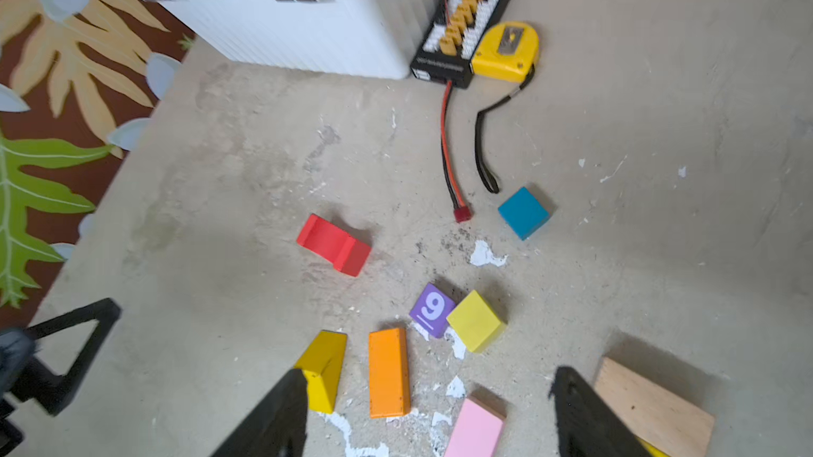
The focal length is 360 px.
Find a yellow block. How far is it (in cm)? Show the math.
Location: (320, 362)
Endpoints: (295, 365), (340, 374)
Size in pixels = √((340 - 295)² + (374 - 365)²) = 46 px
True size ≈ 3.7 cm
Distance from the camera = focal length × true size / size in pixels = 360 × 3.7 / 46 = 29.0 cm
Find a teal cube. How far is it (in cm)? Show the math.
Location: (523, 211)
Endpoints: (510, 197), (537, 228)
Size in pixels = √((537 - 510)² + (228 - 197)²) = 41 px
True size ≈ 3.1 cm
Distance from the camera = focal length × true size / size in pixels = 360 × 3.1 / 41 = 27.2 cm
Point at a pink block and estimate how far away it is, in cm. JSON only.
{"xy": [477, 426], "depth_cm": 24.7}
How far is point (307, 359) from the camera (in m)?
0.298
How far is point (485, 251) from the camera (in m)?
0.305
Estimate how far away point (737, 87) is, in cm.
28.7
